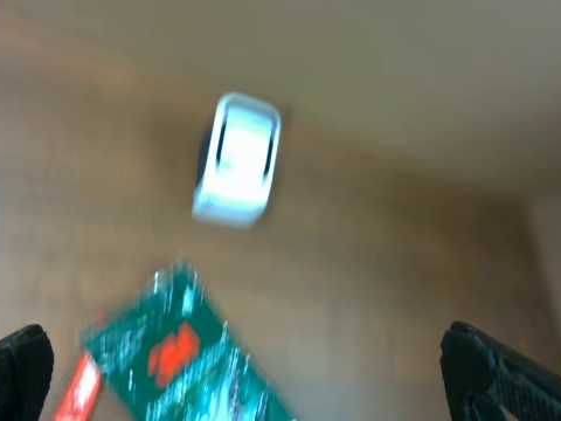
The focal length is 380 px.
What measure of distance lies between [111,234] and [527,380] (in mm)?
430

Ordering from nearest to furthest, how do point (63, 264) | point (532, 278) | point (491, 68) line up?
1. point (63, 264)
2. point (491, 68)
3. point (532, 278)

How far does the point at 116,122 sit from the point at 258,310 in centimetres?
30.8

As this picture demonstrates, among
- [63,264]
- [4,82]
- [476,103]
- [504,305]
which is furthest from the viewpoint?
[504,305]

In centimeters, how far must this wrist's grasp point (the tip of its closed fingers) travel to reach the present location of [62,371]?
35.3

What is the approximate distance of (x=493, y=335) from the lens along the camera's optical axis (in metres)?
0.708

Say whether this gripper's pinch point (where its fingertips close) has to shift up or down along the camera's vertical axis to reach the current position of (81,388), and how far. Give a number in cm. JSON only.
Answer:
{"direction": "down", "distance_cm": 13.8}

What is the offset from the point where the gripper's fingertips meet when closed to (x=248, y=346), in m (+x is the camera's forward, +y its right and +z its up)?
(0.367, -0.031, -0.133)

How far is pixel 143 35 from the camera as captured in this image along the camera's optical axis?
18.26 inches

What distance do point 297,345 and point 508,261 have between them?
56.0 cm

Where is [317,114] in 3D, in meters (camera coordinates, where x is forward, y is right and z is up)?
(0.605, 0.056, 0.152)

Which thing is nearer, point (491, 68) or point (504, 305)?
point (491, 68)

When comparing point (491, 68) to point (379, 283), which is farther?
point (379, 283)

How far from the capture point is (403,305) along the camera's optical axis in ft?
2.039

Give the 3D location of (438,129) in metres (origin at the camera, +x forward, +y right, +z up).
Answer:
(0.642, 0.257, 0.133)

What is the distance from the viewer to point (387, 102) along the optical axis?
1.917ft

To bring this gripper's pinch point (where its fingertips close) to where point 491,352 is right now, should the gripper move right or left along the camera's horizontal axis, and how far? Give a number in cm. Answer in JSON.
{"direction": "right", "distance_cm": 5.2}

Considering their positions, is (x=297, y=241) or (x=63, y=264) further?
(x=297, y=241)

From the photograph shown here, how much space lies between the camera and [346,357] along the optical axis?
1.739ft

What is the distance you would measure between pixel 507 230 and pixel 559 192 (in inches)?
4.90

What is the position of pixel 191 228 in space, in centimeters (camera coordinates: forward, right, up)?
(48.1, -11.6, -2.3)

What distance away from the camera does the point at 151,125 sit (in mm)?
505

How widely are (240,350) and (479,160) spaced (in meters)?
0.565

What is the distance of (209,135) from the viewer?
48.4 cm

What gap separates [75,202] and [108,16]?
0.227 metres

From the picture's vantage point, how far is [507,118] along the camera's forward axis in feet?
2.031

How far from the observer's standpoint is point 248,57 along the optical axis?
501 mm
